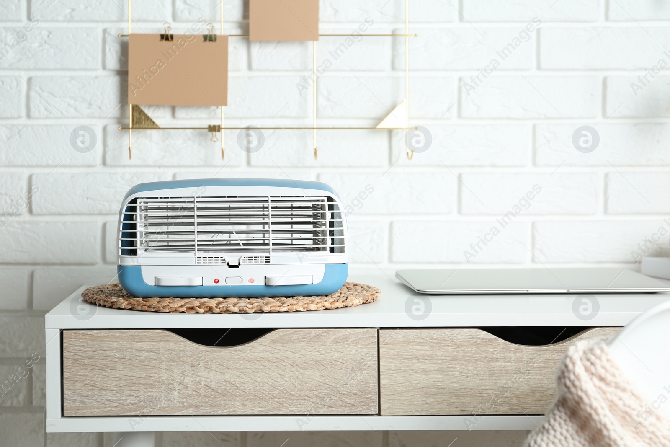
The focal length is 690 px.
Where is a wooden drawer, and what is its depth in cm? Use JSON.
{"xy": [220, 374], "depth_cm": 84.6}
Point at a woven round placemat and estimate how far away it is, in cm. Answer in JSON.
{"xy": [230, 304], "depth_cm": 85.2}
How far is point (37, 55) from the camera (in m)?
1.152
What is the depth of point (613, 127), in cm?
118.1
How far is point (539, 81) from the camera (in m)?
1.179
